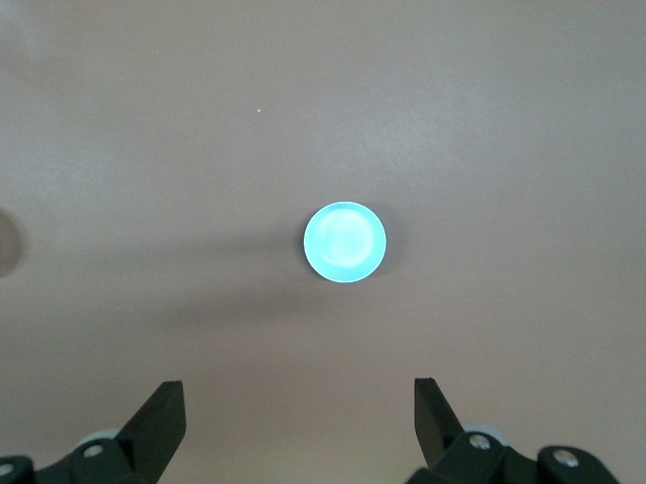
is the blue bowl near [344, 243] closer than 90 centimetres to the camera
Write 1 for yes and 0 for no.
1
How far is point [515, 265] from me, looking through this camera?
61.2 centimetres
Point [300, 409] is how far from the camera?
66.5 centimetres
